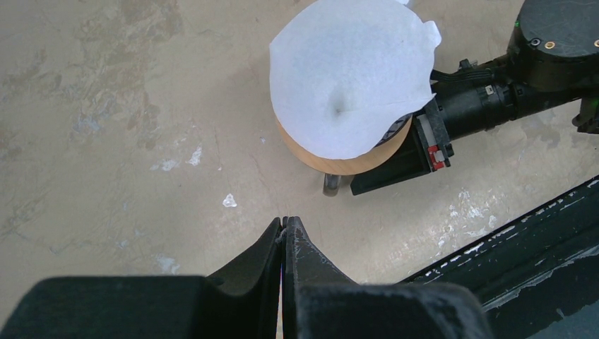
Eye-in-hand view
- Could you estimate how far the point at (365,244) is from the camera, in cm? Tell me briefly.
- Around 35.9cm.
- How far would I have to move to get from the point at (18,85) to the point at (190,238) in a straight line, in cm? Tell me briefly.
- They're about 31.0cm apart.
- Say which is nearer to the lens: the point at (182,153) or the point at (437,157). Tell me briefly.
- Closer: the point at (437,157)
- is the point at (342,131) behind the point at (190,238) depth-wise
- no
- From where this photo was taken, how far away is the point at (18,85), in cm? Tell me briefly.
- It's about 39.9cm away.
- How far does the point at (33,88) lie from the point of view of this shot, in cm? Tell me briefly.
- It's about 39.7cm away.
- How far is the point at (182,153) away from the point at (342,131), in cm? Tell me briefly.
- Approximately 27.4cm.
